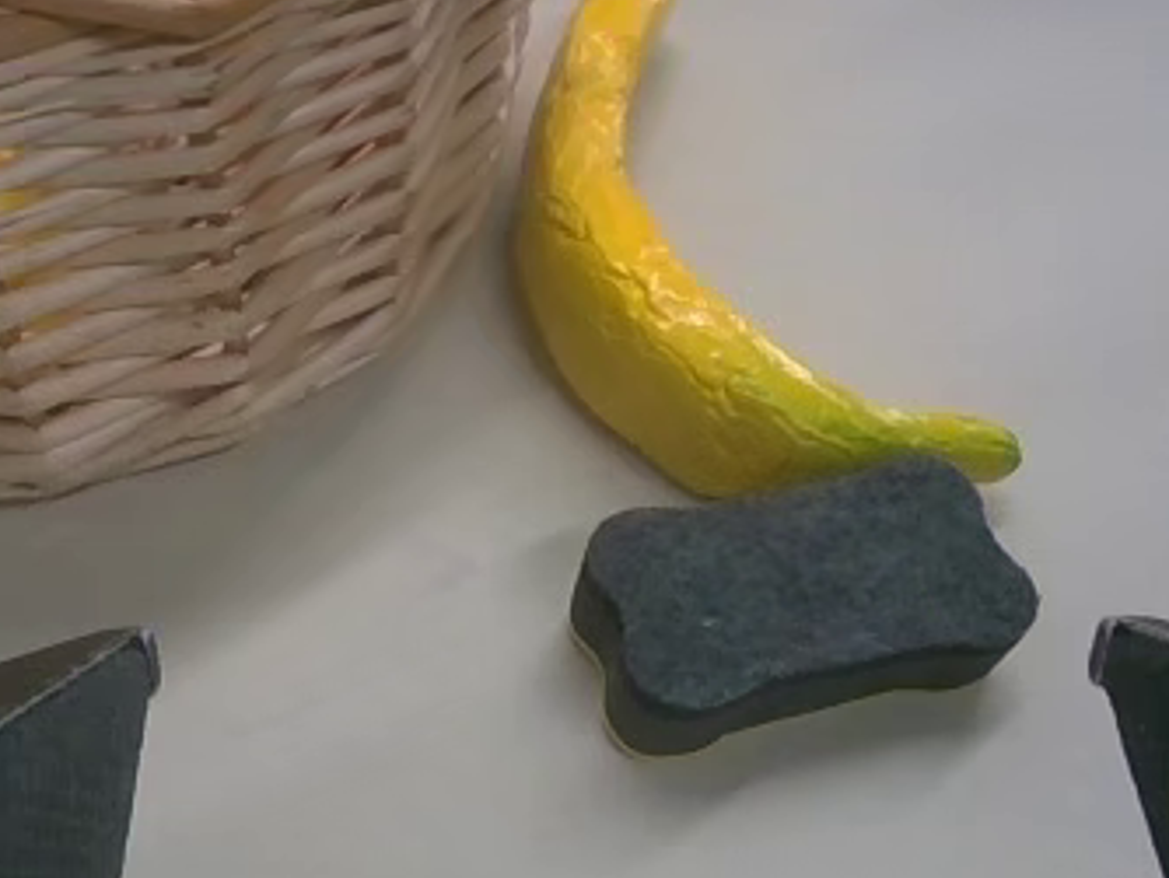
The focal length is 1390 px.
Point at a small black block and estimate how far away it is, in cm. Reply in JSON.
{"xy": [733, 617], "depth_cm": 21.0}
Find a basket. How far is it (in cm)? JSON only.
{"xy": [33, 232], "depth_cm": 19.2}
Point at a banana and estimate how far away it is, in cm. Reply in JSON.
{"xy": [663, 358], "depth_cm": 24.1}
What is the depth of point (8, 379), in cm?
21.8
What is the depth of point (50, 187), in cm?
18.7
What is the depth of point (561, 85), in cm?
28.0
